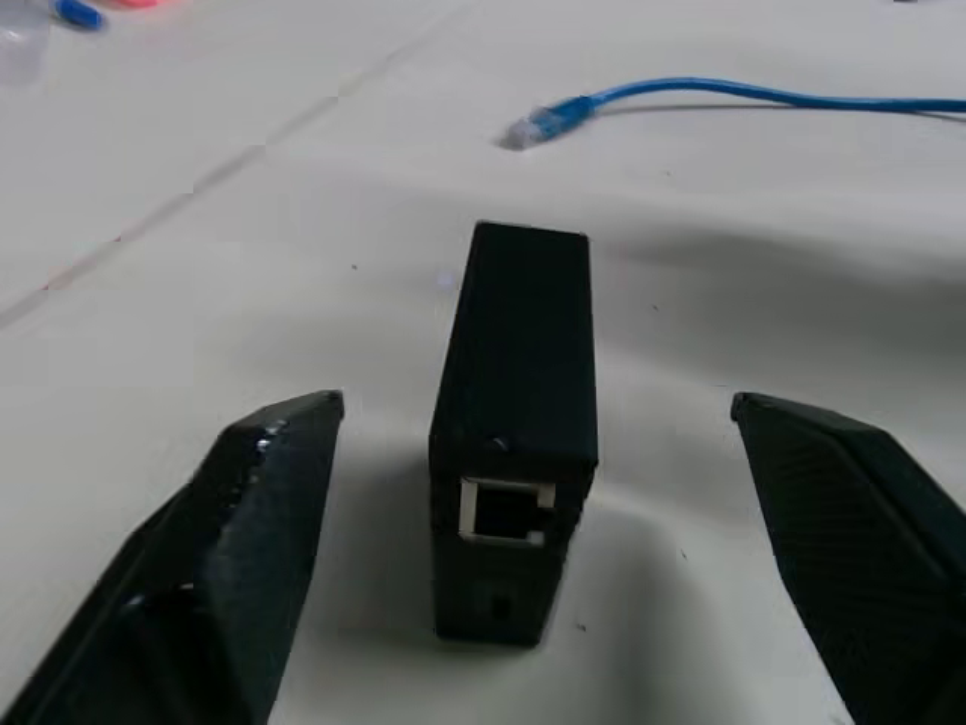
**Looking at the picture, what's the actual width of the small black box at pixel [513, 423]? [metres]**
approximately 0.021 metres

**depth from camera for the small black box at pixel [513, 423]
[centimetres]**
approximately 7.4 centimetres

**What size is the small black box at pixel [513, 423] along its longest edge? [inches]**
approximately 2.8 inches

